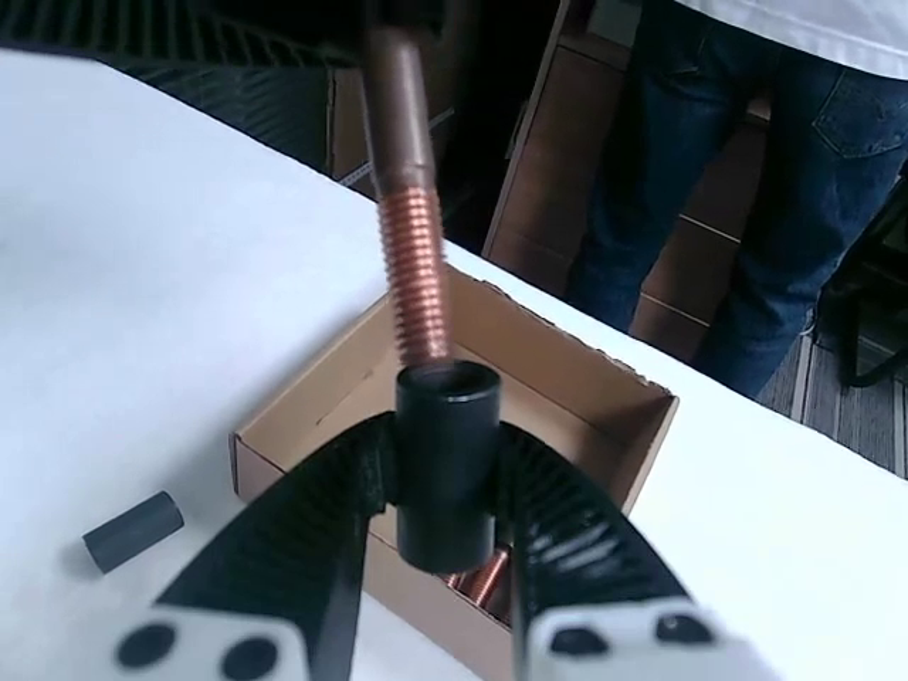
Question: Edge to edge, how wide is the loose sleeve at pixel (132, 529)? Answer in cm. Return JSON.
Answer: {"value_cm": 1.8}

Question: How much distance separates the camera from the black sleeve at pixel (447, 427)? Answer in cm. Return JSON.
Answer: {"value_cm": 12.3}

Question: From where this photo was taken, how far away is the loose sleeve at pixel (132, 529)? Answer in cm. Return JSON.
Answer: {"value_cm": 26.1}

